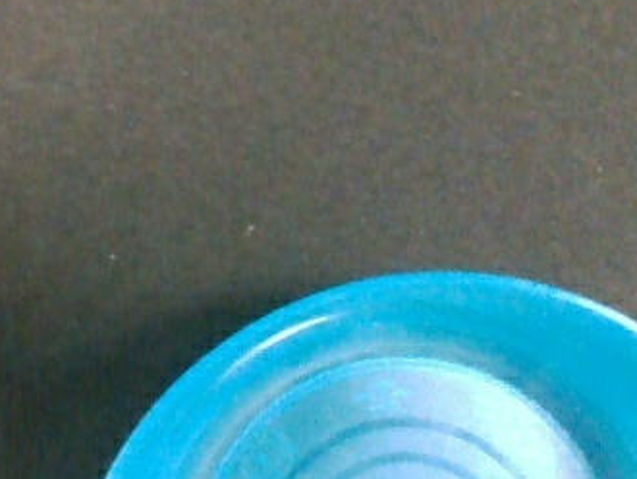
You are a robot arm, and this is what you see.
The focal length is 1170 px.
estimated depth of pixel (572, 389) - 22.1 cm
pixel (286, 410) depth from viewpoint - 22.6 cm
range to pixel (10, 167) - 22.6 cm
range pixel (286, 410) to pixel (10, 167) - 7.2 cm
